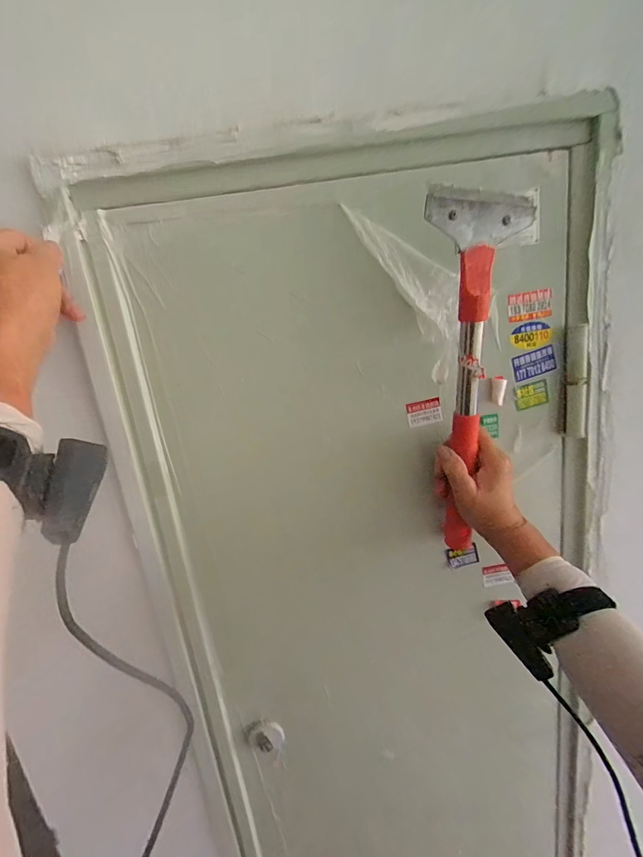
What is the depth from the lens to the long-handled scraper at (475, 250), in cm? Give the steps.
Edge pixels: (501, 192), (449, 550)
True span across the line of sight ≈ 37.8 cm
Span in pixels = √((501 − 449)² + (550 − 192)²) = 362 px
Focal length ≈ 360 px
Distance = focal length × true span / span in pixels = 360 × 37.8 / 362 = 37.6 cm
